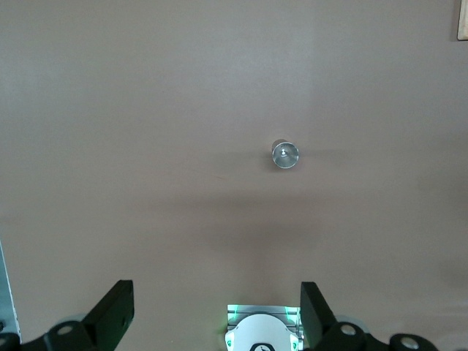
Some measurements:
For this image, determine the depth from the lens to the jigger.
About 55cm
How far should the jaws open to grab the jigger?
About 5cm
